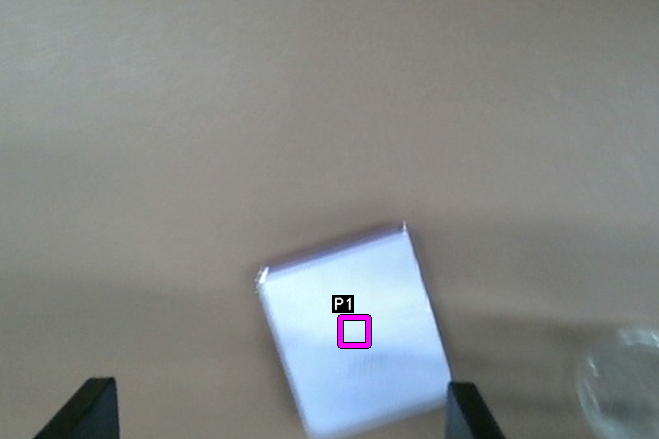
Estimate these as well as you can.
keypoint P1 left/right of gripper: right
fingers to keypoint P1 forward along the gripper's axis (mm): 104
